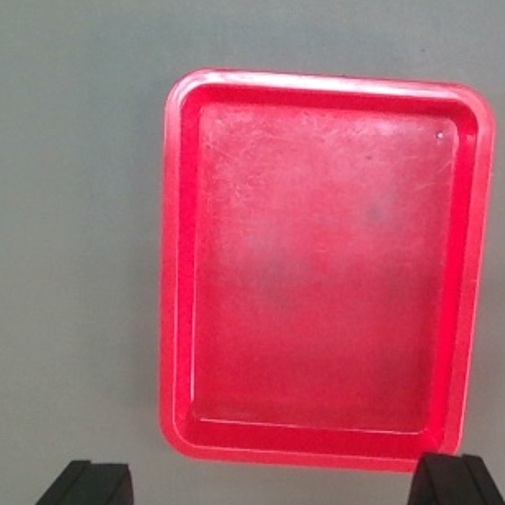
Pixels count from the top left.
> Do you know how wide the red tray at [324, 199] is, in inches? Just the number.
10.3
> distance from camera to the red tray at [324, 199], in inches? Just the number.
21.4
